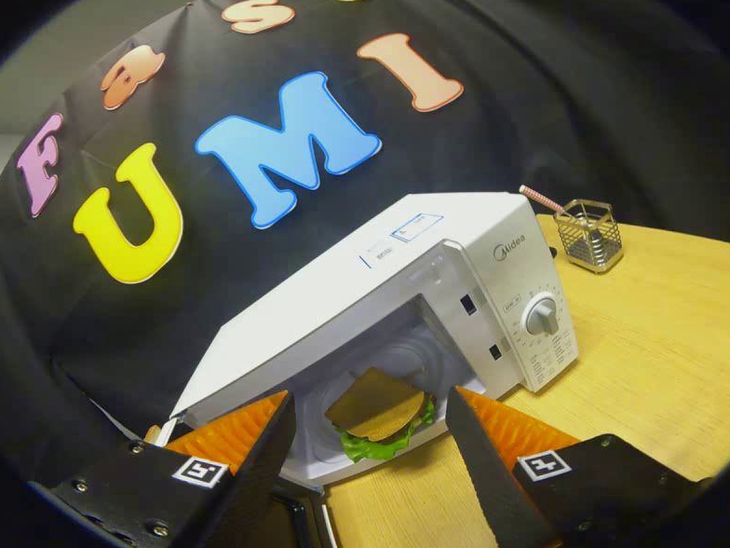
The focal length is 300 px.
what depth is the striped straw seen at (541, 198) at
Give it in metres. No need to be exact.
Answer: 0.42 metres
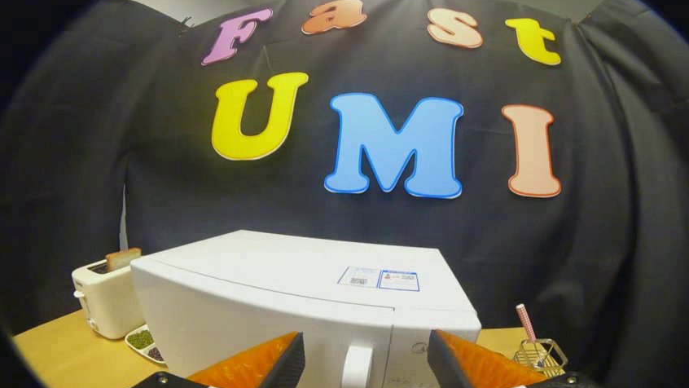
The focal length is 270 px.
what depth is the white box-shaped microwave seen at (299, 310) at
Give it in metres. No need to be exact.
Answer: 0.19 metres
